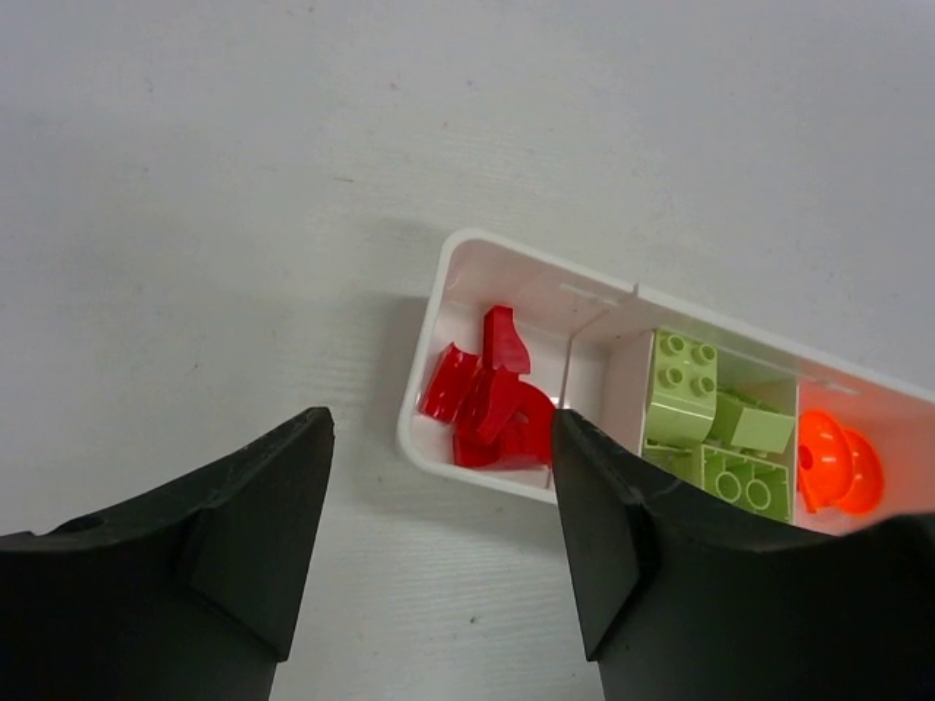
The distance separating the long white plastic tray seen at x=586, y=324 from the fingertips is 14.9 cm.
